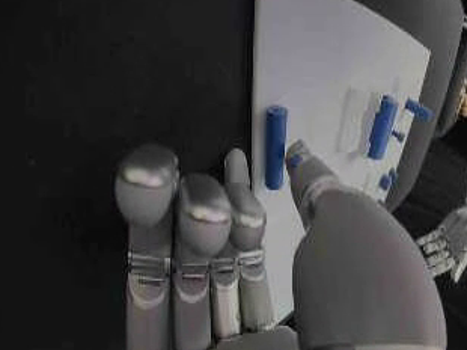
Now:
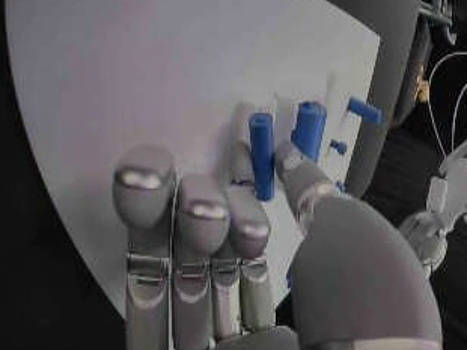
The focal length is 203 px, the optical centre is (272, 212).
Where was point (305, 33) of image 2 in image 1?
[384, 44]
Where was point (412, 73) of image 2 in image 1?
[456, 84]
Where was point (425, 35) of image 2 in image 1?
out of view
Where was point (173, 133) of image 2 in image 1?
[316, 89]
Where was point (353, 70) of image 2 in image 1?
[409, 74]
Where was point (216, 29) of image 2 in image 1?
[344, 33]
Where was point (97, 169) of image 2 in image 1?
[276, 93]
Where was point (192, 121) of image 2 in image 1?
[325, 85]
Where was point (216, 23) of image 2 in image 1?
[344, 29]
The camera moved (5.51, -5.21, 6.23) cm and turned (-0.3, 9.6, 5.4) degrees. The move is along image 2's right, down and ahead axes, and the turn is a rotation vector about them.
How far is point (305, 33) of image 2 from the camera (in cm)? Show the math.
In image 1: (384, 44)
Lens distortion: too large to triangulate
Depth by eye ~ 13.6 cm
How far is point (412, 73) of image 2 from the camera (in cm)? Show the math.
In image 1: (456, 84)
Lens distortion: too large to triangulate
Depth by eye ~ 106.7 cm
